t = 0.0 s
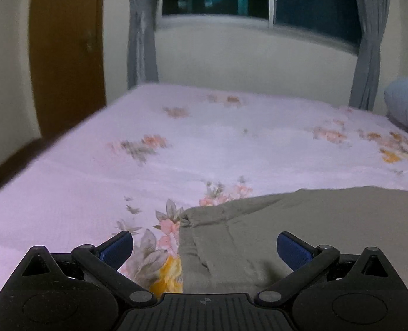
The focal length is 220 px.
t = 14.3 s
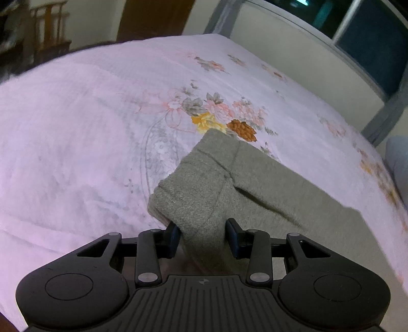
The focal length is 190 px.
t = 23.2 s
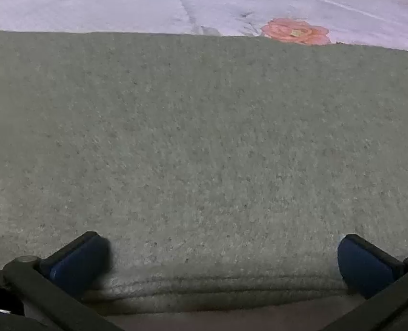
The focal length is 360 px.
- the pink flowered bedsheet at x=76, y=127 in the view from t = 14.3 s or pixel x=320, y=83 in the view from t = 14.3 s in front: pink flowered bedsheet at x=76, y=127 in the view from t = 14.3 s
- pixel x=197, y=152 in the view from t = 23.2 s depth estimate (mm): 174
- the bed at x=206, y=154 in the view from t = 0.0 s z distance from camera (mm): 426
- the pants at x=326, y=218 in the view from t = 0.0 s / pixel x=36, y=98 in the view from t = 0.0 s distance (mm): 2136
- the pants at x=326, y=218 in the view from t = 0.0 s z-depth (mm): 246
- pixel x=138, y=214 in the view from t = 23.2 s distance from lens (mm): 149
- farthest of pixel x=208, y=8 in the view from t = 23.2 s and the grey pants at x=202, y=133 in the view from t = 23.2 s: pixel x=208, y=8 in the view from t = 23.2 s
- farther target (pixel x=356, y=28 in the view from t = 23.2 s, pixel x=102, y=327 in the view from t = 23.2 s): pixel x=356, y=28 in the view from t = 23.2 s
